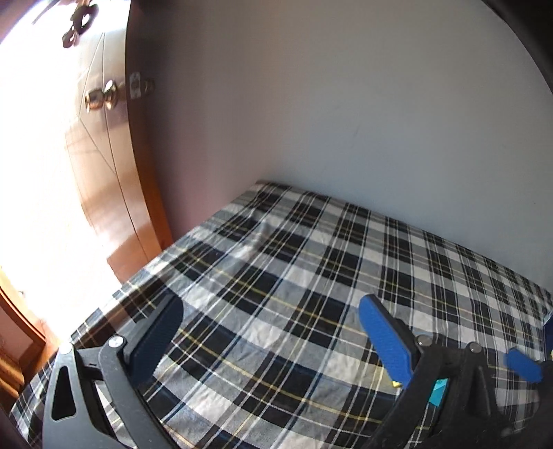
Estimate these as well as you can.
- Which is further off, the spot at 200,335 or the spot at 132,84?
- The spot at 132,84.
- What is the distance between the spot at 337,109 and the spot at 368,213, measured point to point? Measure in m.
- Approximately 0.167 m.
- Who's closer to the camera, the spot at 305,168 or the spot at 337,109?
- The spot at 337,109.
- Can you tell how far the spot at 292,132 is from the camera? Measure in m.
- Approximately 0.314 m.
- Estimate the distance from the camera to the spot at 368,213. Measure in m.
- Approximately 0.303 m.
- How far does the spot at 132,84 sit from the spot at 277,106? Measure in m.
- Approximately 0.286 m.
